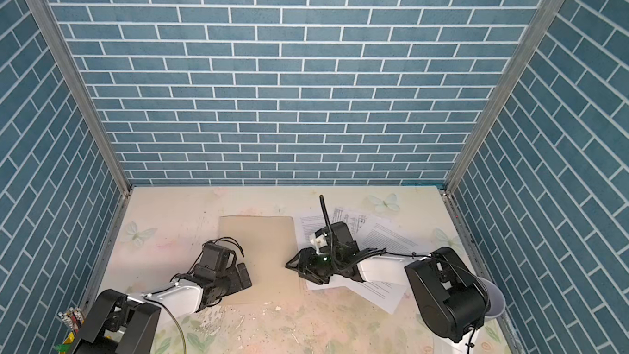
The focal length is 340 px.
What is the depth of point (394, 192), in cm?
123.8
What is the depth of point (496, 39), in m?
0.89
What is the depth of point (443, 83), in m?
0.98
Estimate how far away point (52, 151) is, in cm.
86.9
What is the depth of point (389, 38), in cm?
88.0
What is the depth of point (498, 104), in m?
1.01
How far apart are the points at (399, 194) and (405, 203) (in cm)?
3.9
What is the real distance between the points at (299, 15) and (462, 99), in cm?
55.0
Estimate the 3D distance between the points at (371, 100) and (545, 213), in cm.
53.8
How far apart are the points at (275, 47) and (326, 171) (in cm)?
48.1
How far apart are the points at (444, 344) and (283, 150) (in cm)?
78.0
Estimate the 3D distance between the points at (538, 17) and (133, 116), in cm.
111.9
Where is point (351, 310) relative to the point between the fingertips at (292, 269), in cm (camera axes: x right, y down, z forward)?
16.3, 10.5, -4.7
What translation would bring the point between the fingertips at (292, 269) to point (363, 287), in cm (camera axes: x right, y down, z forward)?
20.5, 5.1, -0.7
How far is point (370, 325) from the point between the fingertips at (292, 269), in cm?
26.1
